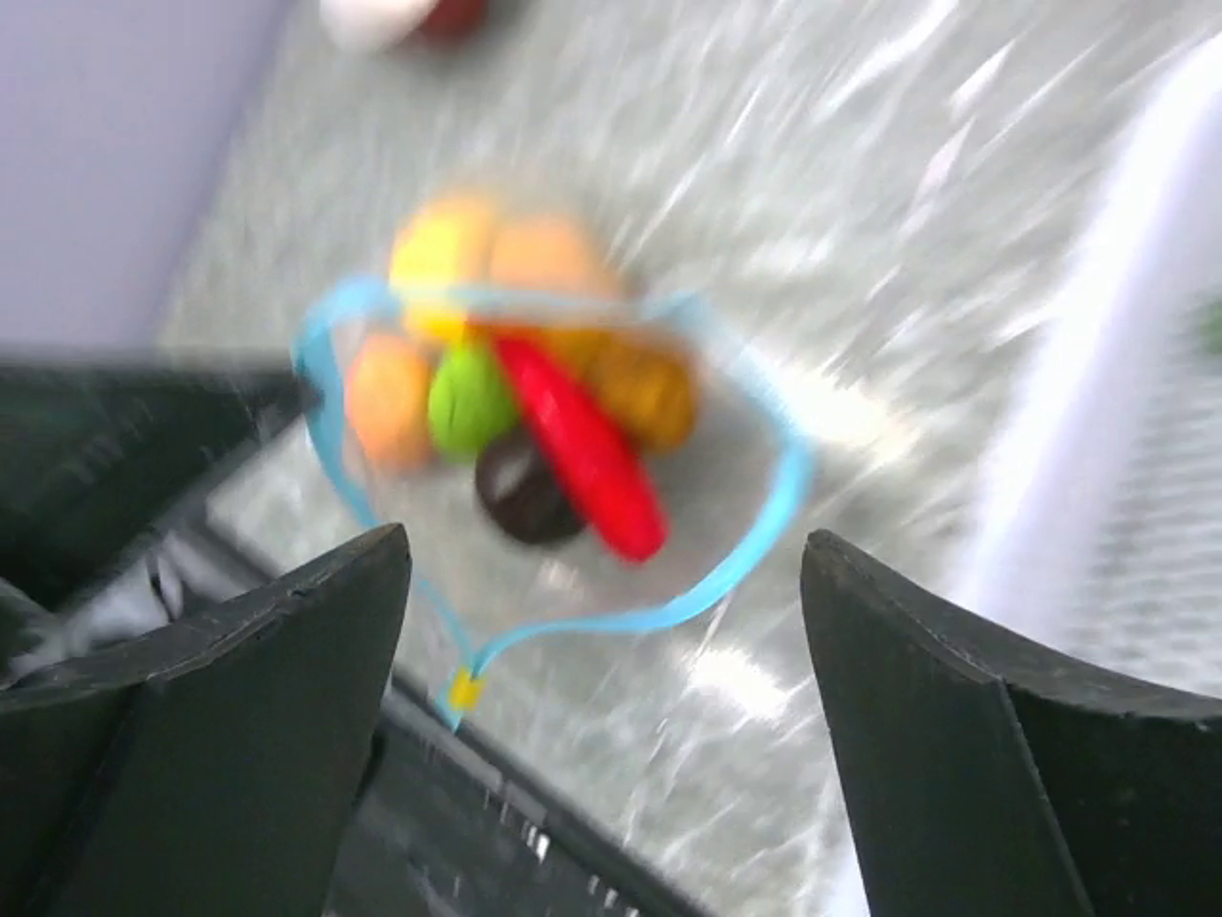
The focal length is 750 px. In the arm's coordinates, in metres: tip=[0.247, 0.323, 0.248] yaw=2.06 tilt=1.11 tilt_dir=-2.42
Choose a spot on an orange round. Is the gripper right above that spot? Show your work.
Orange round: pixel (388, 373)
Going straight down, the gripper lands at: (828, 575)
Error right in the image ≈ -0.205 m
Error up in the image ≈ 0.104 m
Image right, in the arm's axes = (cos(yaw), sin(yaw)) = (cos(2.06), sin(2.06)) = (-0.470, 0.883)
Image up, in the arm's axes = (-sin(yaw), cos(yaw)) = (-0.883, -0.470)
Move = error right × image right + error up × image up = -0.205 × (-0.470, 0.883) + 0.104 × (-0.883, -0.470) = (0.005, -0.230) m
Target = tip + move = (0.247, 0.323) + (0.005, -0.230) = (0.252, 0.093) m
Distance to move = √(0.005² + (-0.230)²) = 0.230 m
Lined up (within 0.02 m)? 0.230 ≥ 0.02, so no
